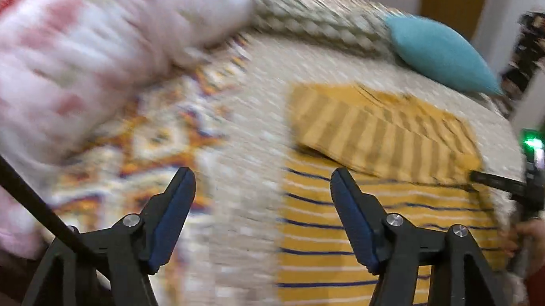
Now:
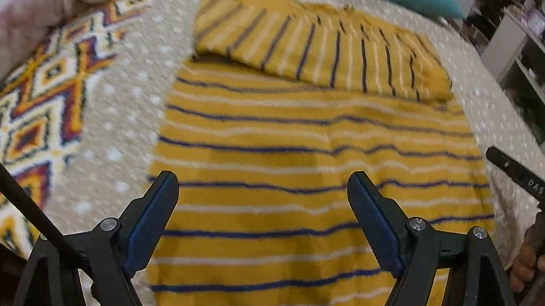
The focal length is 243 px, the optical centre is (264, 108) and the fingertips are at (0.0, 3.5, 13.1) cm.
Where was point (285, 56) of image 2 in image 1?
[362, 155]
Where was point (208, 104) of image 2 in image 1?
[315, 193]
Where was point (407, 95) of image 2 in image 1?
[448, 183]
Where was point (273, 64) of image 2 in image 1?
[355, 161]
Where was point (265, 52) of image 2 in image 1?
[349, 149]
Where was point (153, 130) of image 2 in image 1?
[276, 212]
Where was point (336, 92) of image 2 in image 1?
[399, 184]
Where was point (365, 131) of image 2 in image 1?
[418, 213]
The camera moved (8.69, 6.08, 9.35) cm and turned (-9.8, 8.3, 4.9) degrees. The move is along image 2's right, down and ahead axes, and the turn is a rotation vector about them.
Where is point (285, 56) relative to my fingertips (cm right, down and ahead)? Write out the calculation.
In image 1: (362, 155)
Lens distortion: too large to triangulate
Depth by eye ≈ 30.1 cm
Right of the camera ≈ 2.6 cm
Down from the camera ≈ -6.6 cm
From the fingertips = (right, down, depth) - fingertips = (2.6, -6.6, 30.1) - (0.0, 3.5, 13.1) = (2.6, -10.1, 17.0) cm
Would closing now pinch that exact spot? no
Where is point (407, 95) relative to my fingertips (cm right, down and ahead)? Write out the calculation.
In image 1: (448, 183)
Lens distortion: too large to triangulate
Depth by eye ≈ 28.2 cm
Right of the camera ≈ 19.0 cm
Down from the camera ≈ -1.8 cm
From the fingertips = (right, down, depth) - fingertips = (19.0, -1.8, 28.2) - (0.0, 3.5, 13.1) = (19.0, -5.3, 15.1) cm
Would closing now pinch that exact spot? no
